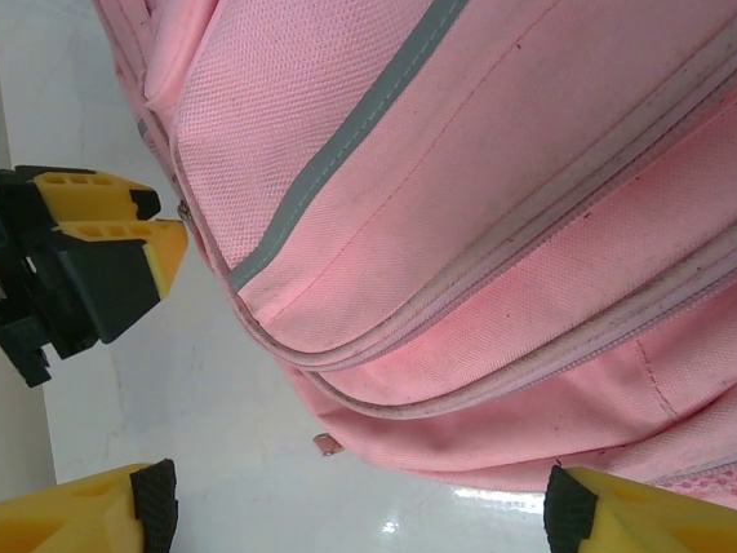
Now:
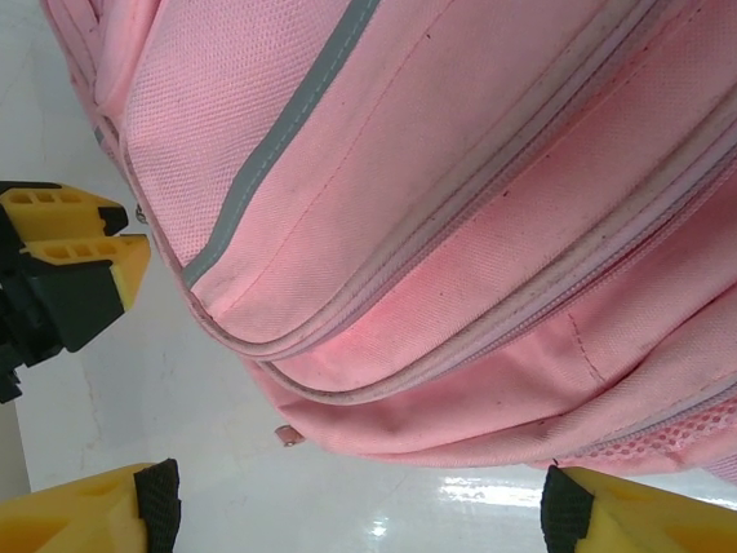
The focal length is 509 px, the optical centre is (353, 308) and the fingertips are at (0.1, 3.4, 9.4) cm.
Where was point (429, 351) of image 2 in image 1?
[490, 373]
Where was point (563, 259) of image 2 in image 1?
[649, 288]
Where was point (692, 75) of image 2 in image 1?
out of view
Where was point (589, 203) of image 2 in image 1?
[683, 231]
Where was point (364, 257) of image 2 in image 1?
[431, 275]
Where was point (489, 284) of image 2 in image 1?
[562, 309]
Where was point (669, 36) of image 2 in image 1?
out of view
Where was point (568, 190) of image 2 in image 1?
[657, 214]
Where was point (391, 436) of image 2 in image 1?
[438, 453]
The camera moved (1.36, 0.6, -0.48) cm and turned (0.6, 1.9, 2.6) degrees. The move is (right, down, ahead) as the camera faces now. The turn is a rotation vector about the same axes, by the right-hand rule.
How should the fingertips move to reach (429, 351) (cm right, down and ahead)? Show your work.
Same point in image 1: (490, 373)
Lens distortion: small
Corrected for the turn = (490, 373) rotated by (-0.6, -1.9, -2.6) degrees = (475, 372)
Parallax in x = 475 − 429 = 46 px
Pixels from centre = 475 − 353 = 122 px
Depth = (focal length × move right − pixels from centre × move ahead) / parallax = (509 × 1.36 − 122 × (-0.48)) / 46 = (692.24 − (-58.56)) / 46 = 750.8 / 46 = 16.3 cm
Right of the camera = (x − centre x) × depth / focal length = (429 − 353) × 16.3 / 509 = 2.4 cm
Down from the camera = (y − centre y) × depth / focal length = (351 − 308) × 16.3 / 509 = 1.4 cm
From the fingertips = (right, down, depth) − fingertips = (2.4, 1.4, 16.3) − (0.1, 3.4, 9.4) = (2.3, -2.0, 6.9) cm
Between the fingers? no
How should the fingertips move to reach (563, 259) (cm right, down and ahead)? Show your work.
Same point in image 1: (649, 288)
Lens distortion: small
Corrected for the turn = (649, 288) rotated by (-0.6, -1.9, -2.6) degrees = (626, 281)
Parallax in x = 626 − 563 = 63 px
Pixels from centre = 626 − 353 = 273 px
Depth = (focal length × move right − pixels from centre × move ahead) / parallax = (509 × 1.36 − 273 × (-0.48)) / 63 = (692.24 − (-131.04)) / 63 = 823.28 / 63 = 13.1 cm
Right of the camera = (x − centre x) × depth / focal length = (563 − 353) × 13.1 / 509 = 5.4 cm
Down from the camera = (y − centre y) × depth / focal length = (259 − 308) × 13.1 / 509 = -1.3 cm
From the fingertips = (right, down, depth) − fingertips = (5.4, -1.3, 13.1) − (0.1, 3.4, 9.4) = (5.3, -4.7, 3.7) cm
Between the fingers? no
